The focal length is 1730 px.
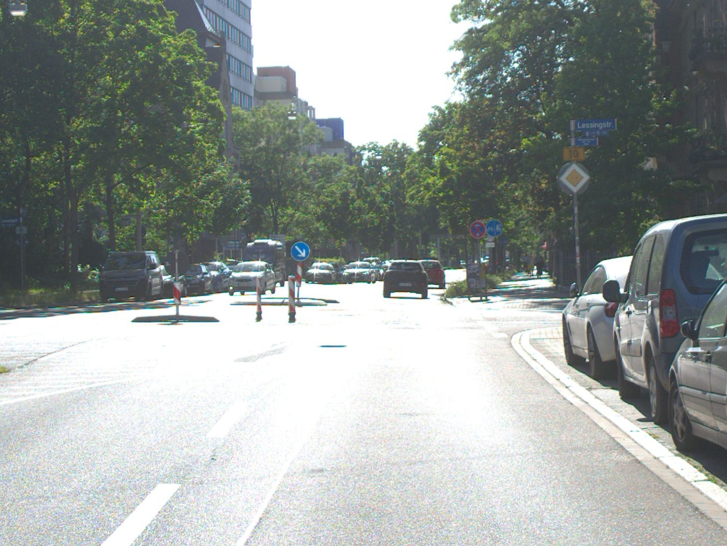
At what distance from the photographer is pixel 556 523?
1000 cm

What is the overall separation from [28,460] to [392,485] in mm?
2906

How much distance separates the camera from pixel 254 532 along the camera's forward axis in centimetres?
968

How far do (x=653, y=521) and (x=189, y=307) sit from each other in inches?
1169

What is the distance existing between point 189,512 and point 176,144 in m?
58.6

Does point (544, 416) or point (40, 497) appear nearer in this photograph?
point (40, 497)

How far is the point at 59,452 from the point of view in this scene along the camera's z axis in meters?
13.4

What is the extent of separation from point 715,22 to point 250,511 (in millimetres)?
64025

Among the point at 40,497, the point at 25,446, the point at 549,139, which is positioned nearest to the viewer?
the point at 40,497

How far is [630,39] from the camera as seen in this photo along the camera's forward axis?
62618 millimetres

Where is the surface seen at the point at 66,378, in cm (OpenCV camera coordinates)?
(-359, 126, 2093)

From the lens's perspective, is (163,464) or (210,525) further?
(163,464)

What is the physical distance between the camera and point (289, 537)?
949 centimetres

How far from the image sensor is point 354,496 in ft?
36.6

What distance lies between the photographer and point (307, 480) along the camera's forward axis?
38.9ft

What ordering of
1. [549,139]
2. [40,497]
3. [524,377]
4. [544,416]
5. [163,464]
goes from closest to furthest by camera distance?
[40,497], [163,464], [544,416], [524,377], [549,139]

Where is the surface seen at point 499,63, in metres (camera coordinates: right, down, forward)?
(5.82, -8.90, 74.30)

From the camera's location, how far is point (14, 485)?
37.6 feet

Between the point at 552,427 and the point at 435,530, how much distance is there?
5749mm

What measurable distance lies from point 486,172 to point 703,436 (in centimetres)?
5972

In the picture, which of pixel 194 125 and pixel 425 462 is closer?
pixel 425 462

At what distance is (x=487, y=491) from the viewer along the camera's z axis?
1136 cm

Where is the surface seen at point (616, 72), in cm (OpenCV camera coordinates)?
(906, -712, 6208)
